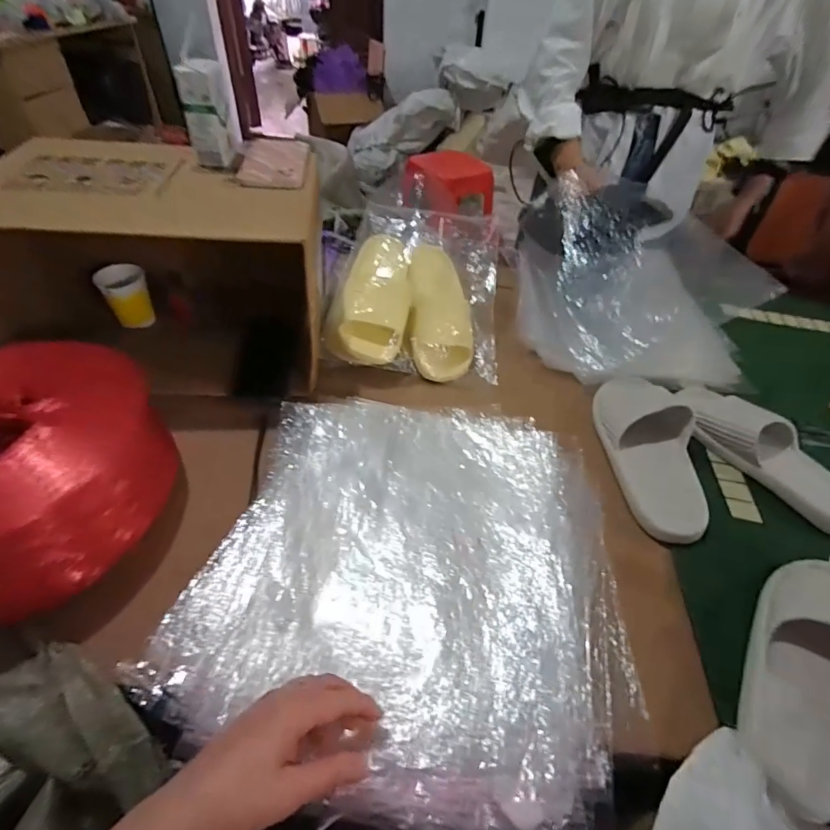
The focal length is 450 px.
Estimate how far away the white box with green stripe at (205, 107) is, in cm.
60.0
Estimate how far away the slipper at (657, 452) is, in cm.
61.0
